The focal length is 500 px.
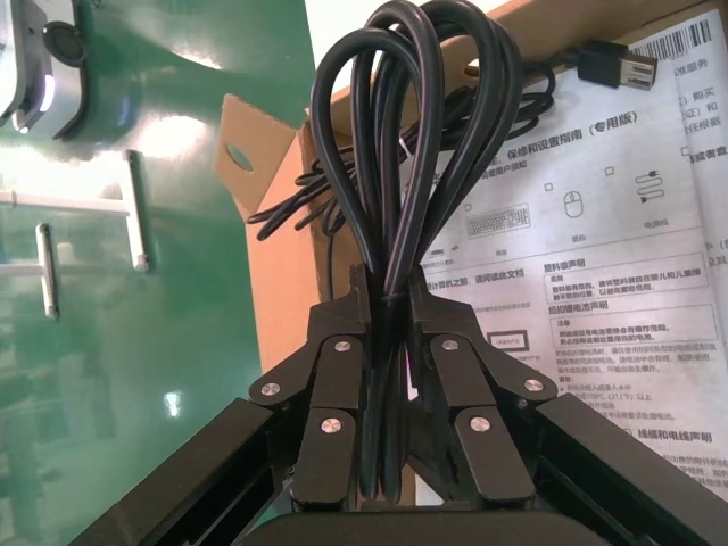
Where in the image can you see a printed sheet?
[612, 296]

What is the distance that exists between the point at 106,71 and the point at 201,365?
4.289ft

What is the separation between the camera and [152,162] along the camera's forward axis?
1.78m

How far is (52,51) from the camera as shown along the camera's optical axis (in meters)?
2.03

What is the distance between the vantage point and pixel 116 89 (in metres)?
1.95

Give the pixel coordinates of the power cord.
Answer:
[419, 114]

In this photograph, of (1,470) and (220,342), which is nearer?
(220,342)

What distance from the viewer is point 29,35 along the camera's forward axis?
2017mm

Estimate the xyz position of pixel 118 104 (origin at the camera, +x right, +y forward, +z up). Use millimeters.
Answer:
(-968, 1932, 667)

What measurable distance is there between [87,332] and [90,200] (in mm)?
639

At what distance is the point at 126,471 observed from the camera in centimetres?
183.4

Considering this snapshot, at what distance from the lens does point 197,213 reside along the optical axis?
1.63m

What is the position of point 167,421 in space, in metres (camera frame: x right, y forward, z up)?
(-0.680, 1.690, -0.515)

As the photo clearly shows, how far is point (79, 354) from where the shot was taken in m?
2.06

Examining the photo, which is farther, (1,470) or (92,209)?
(1,470)

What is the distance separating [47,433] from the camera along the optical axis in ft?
7.24

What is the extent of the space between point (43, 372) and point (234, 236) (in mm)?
1427

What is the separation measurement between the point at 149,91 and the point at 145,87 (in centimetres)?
4.0

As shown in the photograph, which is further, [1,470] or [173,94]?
[1,470]
